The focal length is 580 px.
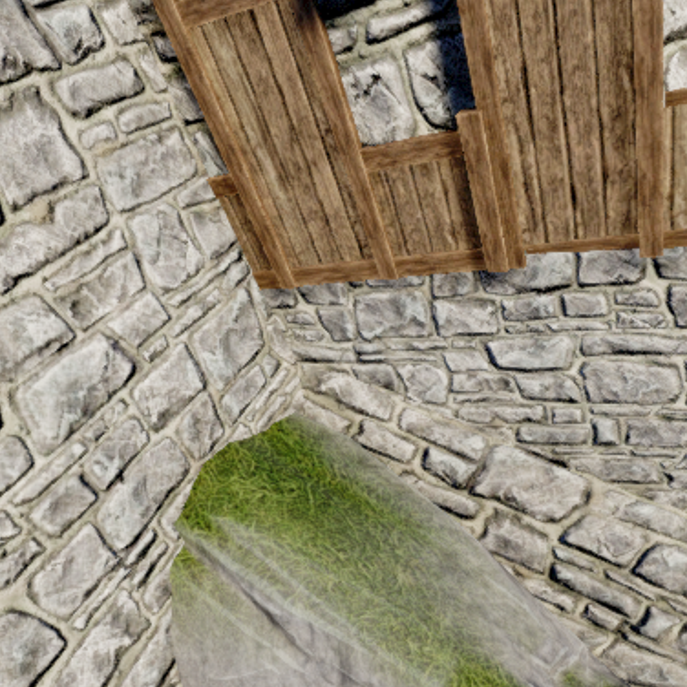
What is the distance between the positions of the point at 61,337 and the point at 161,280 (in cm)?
93

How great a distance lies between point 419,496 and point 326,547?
51.8 inches

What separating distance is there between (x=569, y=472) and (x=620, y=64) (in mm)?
3409

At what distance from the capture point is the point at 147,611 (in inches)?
171

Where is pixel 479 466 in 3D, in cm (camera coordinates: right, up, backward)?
(137, -124, -559)

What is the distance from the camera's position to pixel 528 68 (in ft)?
12.2

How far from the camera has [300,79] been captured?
444 cm

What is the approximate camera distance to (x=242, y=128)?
192 inches

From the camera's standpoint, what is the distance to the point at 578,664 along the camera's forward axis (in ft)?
17.1

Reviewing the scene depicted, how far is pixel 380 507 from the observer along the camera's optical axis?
17.1ft

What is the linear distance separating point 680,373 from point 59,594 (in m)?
4.69

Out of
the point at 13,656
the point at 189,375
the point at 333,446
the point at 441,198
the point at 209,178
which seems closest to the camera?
the point at 13,656

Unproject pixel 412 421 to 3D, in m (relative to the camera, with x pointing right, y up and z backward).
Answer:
(0.70, -0.79, -5.75)

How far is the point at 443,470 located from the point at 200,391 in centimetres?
244

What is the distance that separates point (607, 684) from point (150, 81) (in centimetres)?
668

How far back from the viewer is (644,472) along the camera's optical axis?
497cm

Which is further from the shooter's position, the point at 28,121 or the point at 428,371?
the point at 428,371

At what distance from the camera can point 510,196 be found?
4.13 meters

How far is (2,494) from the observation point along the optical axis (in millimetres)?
3632

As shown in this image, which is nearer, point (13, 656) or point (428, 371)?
point (13, 656)

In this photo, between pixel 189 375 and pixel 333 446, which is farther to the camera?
pixel 333 446

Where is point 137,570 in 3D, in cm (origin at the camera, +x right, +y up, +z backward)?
(-148, -168, -432)

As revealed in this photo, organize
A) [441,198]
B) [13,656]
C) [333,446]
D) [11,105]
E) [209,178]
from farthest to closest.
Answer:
[333,446]
[209,178]
[441,198]
[11,105]
[13,656]
